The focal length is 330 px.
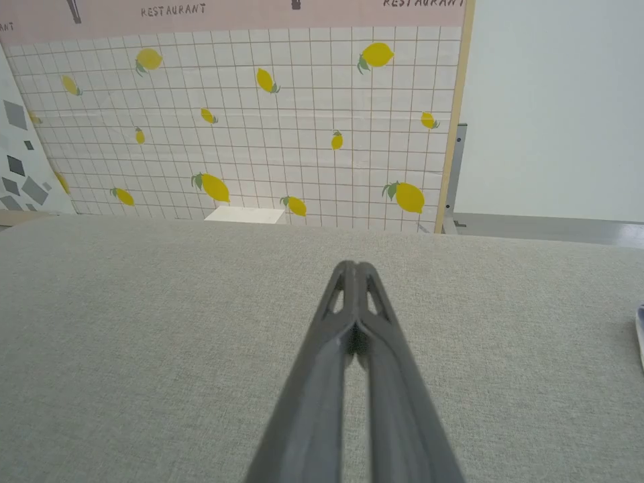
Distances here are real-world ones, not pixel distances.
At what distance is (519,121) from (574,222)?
0.40 metres

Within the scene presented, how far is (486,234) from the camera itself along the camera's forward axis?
1091 millimetres

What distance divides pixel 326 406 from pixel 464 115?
40.67 inches

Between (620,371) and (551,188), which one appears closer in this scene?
(620,371)

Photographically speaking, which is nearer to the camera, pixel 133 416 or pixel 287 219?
pixel 133 416

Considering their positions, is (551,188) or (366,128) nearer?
(366,128)

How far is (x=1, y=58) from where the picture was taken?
0.97 meters

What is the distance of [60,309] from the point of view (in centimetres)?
33.3

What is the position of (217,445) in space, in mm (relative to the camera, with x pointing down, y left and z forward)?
(129, 66, 211)

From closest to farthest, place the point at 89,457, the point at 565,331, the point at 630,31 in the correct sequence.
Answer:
the point at 89,457
the point at 565,331
the point at 630,31

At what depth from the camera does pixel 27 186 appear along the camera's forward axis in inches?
47.84

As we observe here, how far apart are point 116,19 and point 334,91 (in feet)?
1.92

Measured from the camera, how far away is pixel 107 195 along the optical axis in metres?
1.15

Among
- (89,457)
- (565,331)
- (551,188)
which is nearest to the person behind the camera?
(89,457)

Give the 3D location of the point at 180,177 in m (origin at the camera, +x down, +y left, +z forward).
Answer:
(-0.198, 0.437, 1.049)

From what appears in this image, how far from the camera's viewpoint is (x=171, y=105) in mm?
931

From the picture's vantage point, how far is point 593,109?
33.01 inches

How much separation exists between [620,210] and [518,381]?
1082mm

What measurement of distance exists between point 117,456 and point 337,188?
810 millimetres

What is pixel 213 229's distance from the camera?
471mm

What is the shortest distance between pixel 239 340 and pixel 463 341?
185 millimetres

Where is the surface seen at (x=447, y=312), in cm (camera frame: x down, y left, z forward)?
(6.4, -11.5, 29.4)

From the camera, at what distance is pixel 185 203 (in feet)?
3.60
